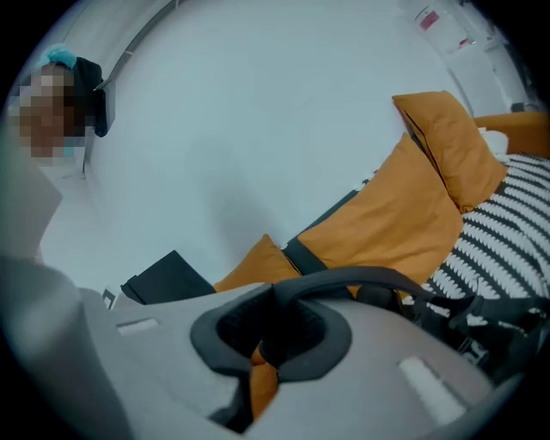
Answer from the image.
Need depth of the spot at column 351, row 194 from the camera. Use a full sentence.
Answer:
The spot at column 351, row 194 is at a depth of 0.458 m.
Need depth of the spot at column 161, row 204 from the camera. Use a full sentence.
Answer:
The spot at column 161, row 204 is at a depth of 0.608 m.
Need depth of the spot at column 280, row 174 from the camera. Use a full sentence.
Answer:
The spot at column 280, row 174 is at a depth of 0.489 m.
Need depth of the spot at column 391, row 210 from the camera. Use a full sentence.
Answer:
The spot at column 391, row 210 is at a depth of 0.274 m.
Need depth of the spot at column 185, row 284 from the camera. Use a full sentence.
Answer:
The spot at column 185, row 284 is at a depth of 0.632 m.
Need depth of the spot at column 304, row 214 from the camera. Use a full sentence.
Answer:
The spot at column 304, row 214 is at a depth of 0.525 m.
